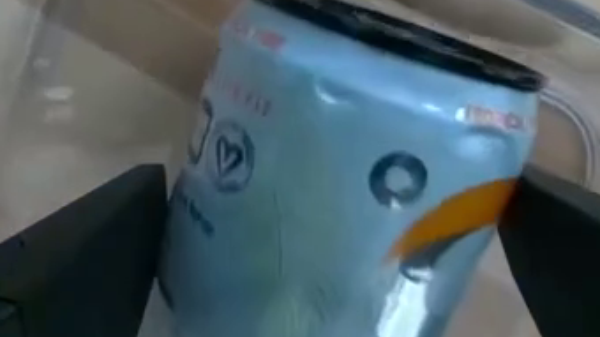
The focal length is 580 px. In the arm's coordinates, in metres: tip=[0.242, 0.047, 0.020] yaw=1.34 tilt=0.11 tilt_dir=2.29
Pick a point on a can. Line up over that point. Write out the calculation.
Can: at (364, 138)
Spot straight below the gripper: (339, 185)
Offset right in the image: about -0.001 m
Offset up in the image: about 0.018 m
Image right, in the arm's axes = (cos(yaw), sin(yaw)) = (cos(1.34), sin(1.34)) = (0.229, 0.973)
Image up, in the arm's axes = (-sin(yaw), cos(yaw)) = (-0.973, 0.229)
Move = offset right * image right + offset up * image up = -0.001 * (0.229, 0.973) + 0.018 * (-0.973, 0.229) = (-0.018, 0.003) m
Goal = tip + move = (0.242, 0.047) + (-0.018, 0.003) = (0.224, 0.050) m
Distance to move = sqrt((-0.018)^2 + 0.003^2) = 0.018 m
Lined up before moving (within 0.02 m)? 0.018 < 0.02, so yes
